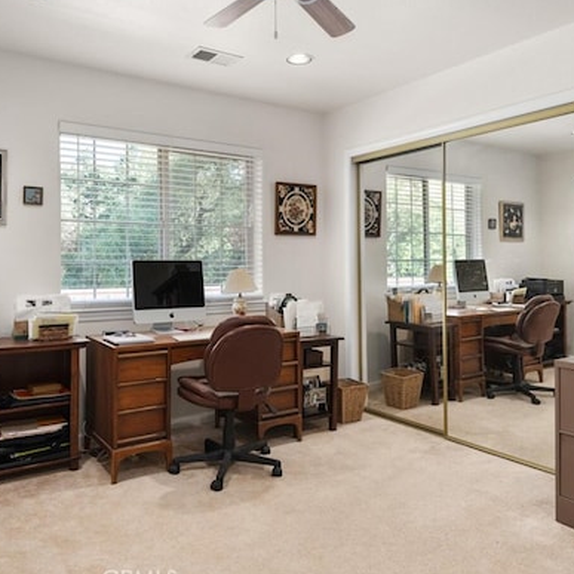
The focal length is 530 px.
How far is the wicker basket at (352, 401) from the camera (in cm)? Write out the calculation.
Edges: (351, 378), (350, 423)
True size: about 36.2 cm
Size in pixels = sqrt((351 - 350)^2 + (423 - 378)^2) = 45 px
Distance = focal length * true size / size in pixels = 530 * 36.2 / 45 = 426.4 cm
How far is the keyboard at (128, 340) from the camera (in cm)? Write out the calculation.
Edges: (105, 340), (154, 337)
True size: about 30.3 cm
Size in pixels = sqrt((154 - 105)^2 + (340 - 337)^2) = 49 px
Distance = focal length * true size / size in pixels = 530 * 30.3 / 49 = 327.7 cm
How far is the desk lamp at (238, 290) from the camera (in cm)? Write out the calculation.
Edges: (239, 267), (239, 316)
True size: about 37.7 cm
Size in pixels = 316 - 267 = 49 px
Distance = focal length * true size / size in pixels = 530 * 37.7 / 49 = 407.8 cm
